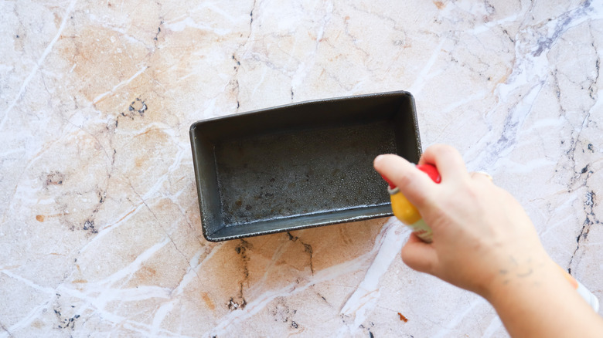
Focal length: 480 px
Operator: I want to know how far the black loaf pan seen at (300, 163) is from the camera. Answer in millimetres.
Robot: 531 millimetres
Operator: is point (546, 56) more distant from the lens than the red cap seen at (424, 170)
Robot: Yes
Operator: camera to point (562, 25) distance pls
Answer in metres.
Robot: 0.538 metres
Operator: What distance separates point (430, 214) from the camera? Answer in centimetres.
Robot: 34.9 centimetres
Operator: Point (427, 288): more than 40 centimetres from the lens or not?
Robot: Yes
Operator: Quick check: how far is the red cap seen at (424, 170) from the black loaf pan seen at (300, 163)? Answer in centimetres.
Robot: 18.8 centimetres
